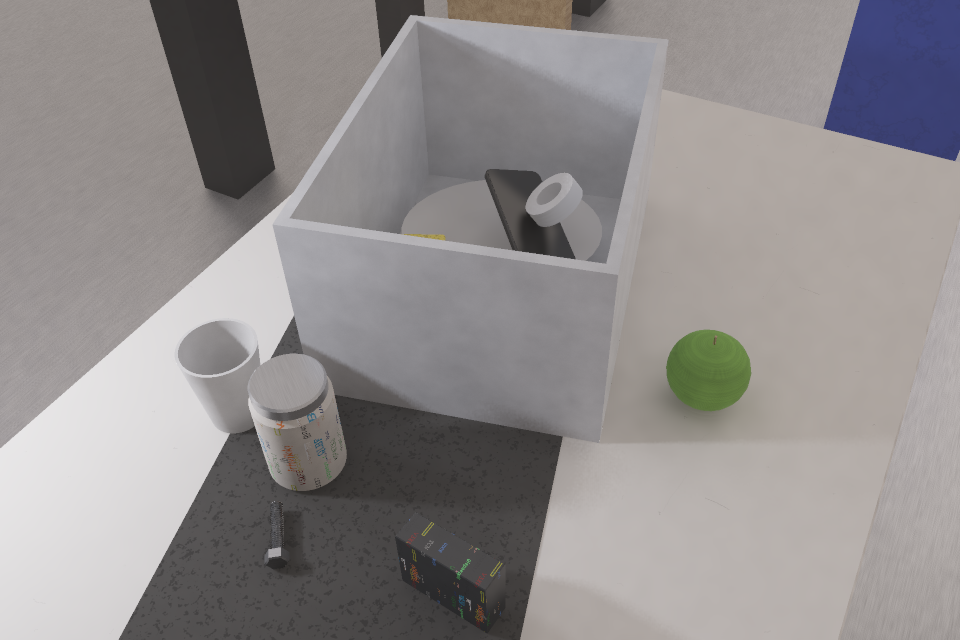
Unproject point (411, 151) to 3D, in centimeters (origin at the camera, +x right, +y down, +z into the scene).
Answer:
(-8.4, -20.7, 109.8)

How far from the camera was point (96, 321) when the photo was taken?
220.1 cm

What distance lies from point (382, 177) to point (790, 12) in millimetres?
2747

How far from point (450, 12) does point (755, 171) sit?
1857mm

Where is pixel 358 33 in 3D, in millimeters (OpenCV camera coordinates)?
(-439, -1036, 3231)

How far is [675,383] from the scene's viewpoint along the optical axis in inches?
34.30

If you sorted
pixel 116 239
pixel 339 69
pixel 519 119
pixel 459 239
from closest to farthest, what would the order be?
pixel 459 239
pixel 519 119
pixel 116 239
pixel 339 69

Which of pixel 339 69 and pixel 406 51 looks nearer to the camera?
pixel 406 51

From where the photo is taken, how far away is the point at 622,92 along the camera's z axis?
1.04 meters

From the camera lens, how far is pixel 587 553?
78.7 cm

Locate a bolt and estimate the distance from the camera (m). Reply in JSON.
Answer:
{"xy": [276, 549], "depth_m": 0.776}

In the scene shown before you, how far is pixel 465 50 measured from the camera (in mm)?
1049

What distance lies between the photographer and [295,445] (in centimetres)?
78.5

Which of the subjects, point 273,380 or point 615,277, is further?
point 273,380

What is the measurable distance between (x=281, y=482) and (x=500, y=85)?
1.758 ft

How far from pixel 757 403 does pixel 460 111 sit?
19.82 inches

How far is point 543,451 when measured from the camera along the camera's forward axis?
866mm

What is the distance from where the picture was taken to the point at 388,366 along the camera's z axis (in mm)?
870
